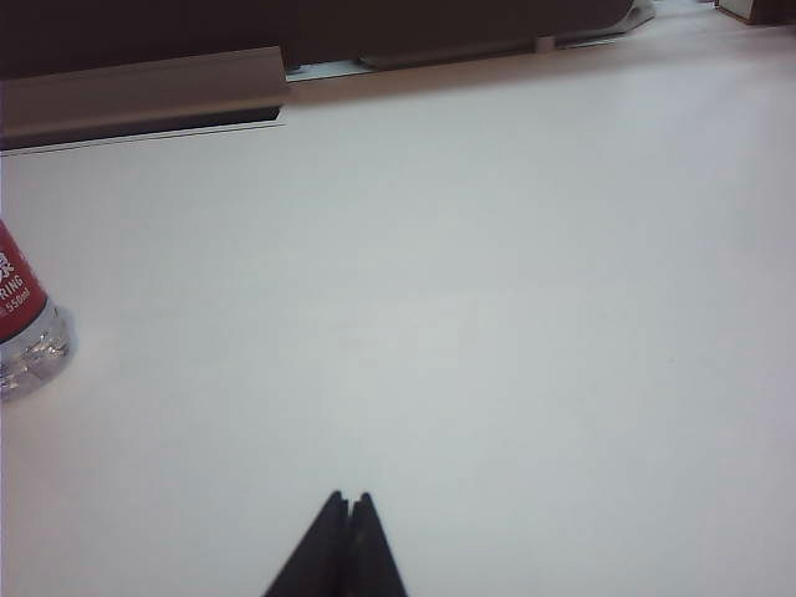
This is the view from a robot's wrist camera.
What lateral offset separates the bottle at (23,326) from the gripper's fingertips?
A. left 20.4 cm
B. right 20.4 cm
A
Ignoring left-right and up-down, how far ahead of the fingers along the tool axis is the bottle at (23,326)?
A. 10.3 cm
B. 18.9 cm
B
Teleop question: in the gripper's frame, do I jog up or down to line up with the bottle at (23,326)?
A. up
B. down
B
